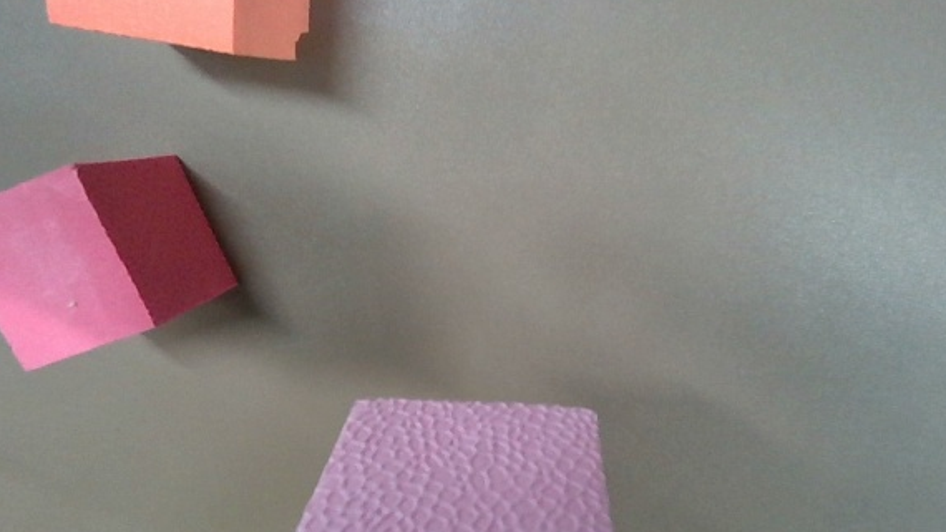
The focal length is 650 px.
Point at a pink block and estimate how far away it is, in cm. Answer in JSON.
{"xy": [92, 254], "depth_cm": 21.8}
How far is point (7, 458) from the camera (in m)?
0.323
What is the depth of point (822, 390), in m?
0.272
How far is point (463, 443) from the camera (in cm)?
14.5
